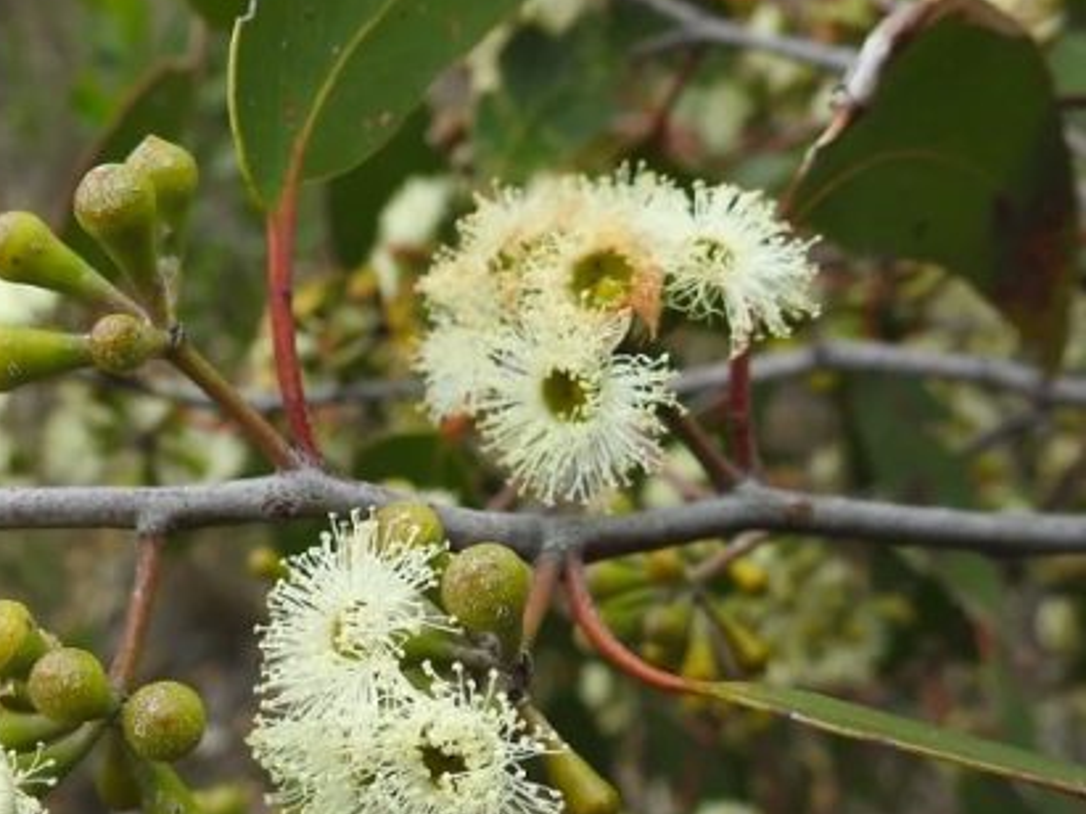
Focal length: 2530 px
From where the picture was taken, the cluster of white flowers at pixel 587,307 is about 15 centimeters away.
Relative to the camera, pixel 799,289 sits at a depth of 16 centimeters.
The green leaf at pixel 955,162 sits 17 centimeters from the camera.
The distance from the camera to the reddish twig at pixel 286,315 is 15 centimeters.
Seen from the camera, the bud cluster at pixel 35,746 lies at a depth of 14 centimeters.
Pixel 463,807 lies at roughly 14 centimeters from the camera.
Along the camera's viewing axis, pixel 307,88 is 16 centimeters out.
